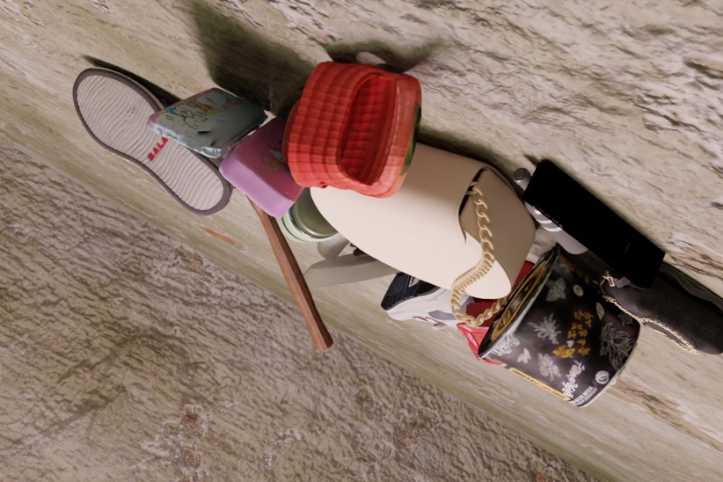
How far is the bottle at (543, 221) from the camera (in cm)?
67.1
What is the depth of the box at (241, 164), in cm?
78.4
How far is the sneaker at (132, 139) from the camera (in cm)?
107.8
